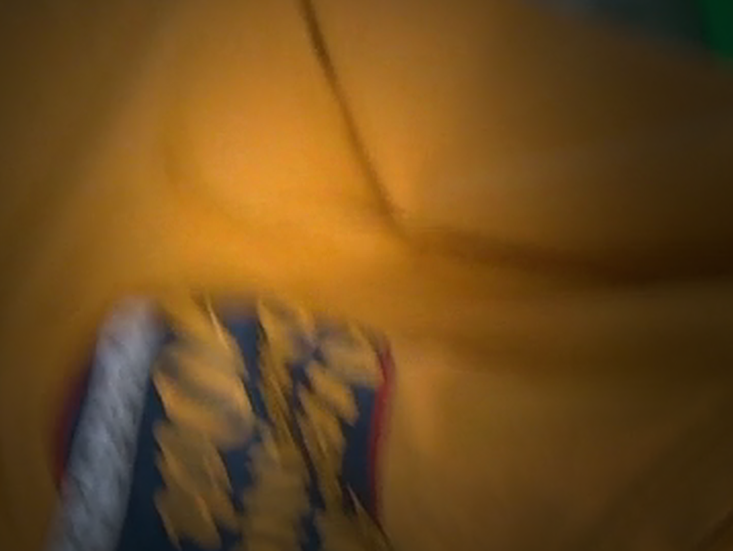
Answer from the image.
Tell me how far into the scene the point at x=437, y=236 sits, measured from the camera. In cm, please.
34
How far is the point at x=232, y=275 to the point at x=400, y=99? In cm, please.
10
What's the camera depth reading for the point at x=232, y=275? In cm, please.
35
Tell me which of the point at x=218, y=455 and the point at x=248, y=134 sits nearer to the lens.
point at x=218, y=455
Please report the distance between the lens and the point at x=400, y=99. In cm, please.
36
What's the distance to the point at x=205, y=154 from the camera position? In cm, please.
36
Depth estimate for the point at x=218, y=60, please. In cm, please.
37
